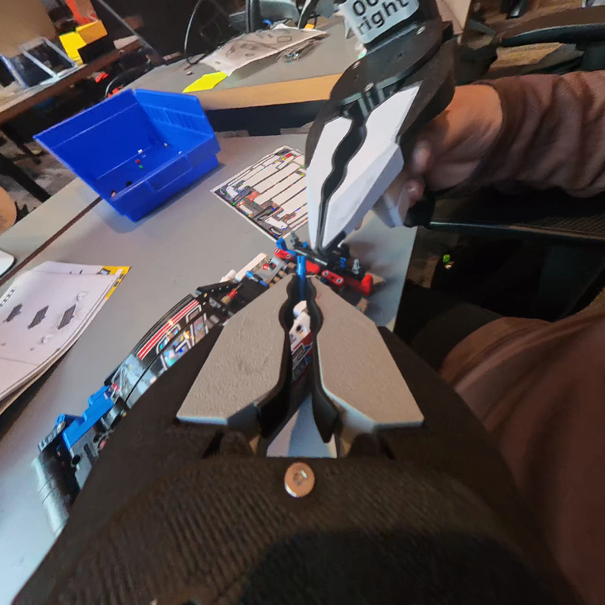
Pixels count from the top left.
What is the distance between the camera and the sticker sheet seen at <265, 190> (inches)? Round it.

16 in.

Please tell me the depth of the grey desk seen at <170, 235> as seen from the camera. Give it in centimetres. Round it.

38 cm.

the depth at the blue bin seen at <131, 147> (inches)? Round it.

23 in.

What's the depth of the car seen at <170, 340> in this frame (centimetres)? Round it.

18 cm.

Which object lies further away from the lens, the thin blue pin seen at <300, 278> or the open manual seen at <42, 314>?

The open manual.

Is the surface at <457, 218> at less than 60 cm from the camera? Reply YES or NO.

YES.

